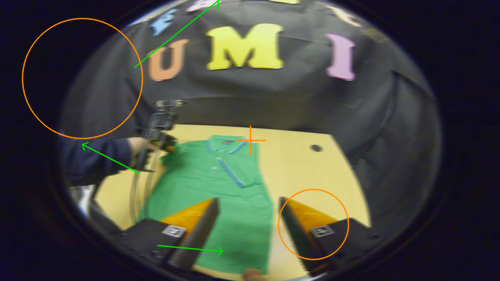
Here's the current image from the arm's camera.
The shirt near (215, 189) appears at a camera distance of 36.3 centimeters.
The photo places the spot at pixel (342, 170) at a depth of 41.4 centimeters.
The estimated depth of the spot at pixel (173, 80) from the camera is 55.7 centimeters.
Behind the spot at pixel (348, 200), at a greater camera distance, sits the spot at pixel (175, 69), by 22.6 centimeters.
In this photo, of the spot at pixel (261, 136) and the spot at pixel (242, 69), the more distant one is the spot at pixel (261, 136).
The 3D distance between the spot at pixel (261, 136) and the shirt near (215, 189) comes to 37.1 centimeters.
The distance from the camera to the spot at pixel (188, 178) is 39.0 centimeters.
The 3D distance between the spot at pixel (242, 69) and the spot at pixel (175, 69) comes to 38.4 centimeters.
